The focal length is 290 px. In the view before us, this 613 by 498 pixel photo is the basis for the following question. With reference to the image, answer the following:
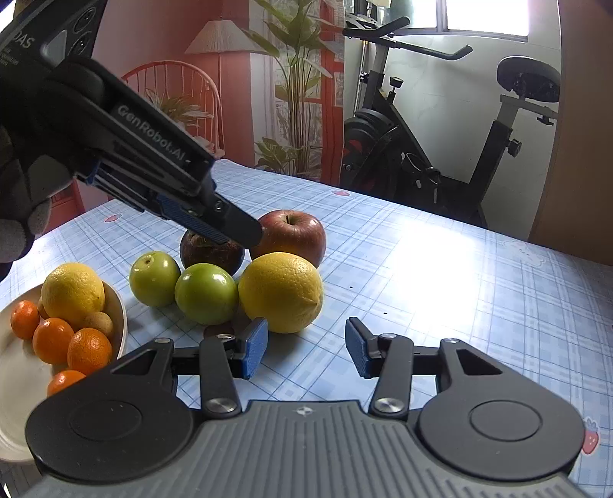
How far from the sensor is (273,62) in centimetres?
84.0

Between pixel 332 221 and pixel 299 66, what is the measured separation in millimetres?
834

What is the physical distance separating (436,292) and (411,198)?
0.874 m

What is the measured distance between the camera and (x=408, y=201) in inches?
41.30

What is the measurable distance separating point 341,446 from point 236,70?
3.343 feet

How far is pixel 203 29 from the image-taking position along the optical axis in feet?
2.179

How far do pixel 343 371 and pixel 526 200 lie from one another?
1110 millimetres

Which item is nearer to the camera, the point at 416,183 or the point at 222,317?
the point at 222,317

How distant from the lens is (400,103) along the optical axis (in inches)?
47.39

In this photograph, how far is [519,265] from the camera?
10.44 inches

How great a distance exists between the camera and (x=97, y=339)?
0.478 ft

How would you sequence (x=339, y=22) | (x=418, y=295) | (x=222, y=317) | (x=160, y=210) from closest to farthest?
(x=160, y=210) < (x=222, y=317) < (x=418, y=295) < (x=339, y=22)

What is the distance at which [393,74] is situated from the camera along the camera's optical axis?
1.167 metres

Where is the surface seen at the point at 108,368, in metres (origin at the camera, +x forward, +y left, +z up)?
(0.062, 0.055, -0.033)

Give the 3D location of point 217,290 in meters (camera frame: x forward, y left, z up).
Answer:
(0.192, 0.059, -0.026)

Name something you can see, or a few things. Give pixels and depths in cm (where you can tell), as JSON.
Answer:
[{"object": "lemon", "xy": [73, 293], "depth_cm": 16.4}, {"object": "red apple", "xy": [293, 234], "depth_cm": 22.4}, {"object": "red chair", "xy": [219, 110], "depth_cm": 84.6}, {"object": "white bowl", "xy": [119, 318], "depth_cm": 17.8}, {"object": "dark purple mangosteen", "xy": [209, 249], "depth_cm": 22.2}, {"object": "exercise bike", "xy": [408, 148]}]

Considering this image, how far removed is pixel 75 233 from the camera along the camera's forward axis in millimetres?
346

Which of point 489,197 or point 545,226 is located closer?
point 545,226
